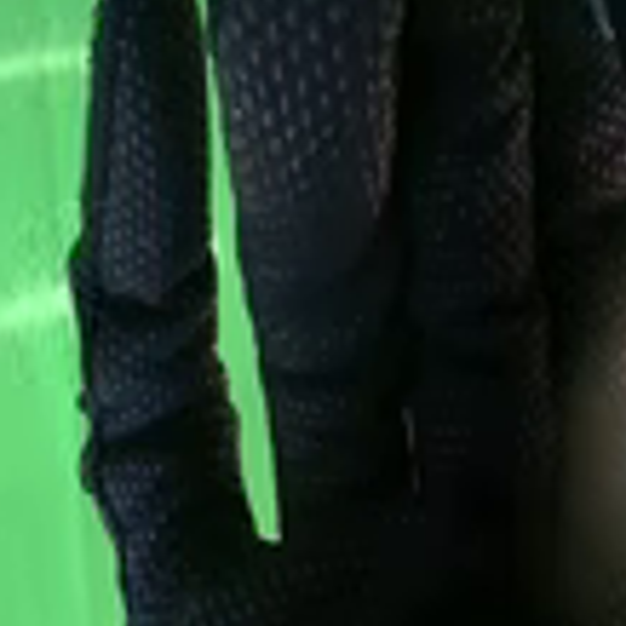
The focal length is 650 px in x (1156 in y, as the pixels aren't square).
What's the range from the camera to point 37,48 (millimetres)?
717 millimetres

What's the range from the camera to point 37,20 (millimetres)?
710 millimetres

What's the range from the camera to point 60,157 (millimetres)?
754 millimetres

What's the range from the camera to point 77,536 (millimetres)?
880 millimetres

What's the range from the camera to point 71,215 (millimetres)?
775 millimetres

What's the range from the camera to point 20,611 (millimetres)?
885 millimetres

